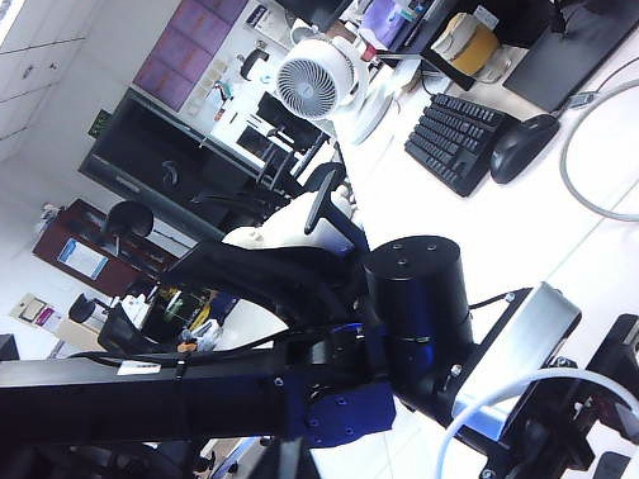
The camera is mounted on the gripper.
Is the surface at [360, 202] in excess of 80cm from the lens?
yes
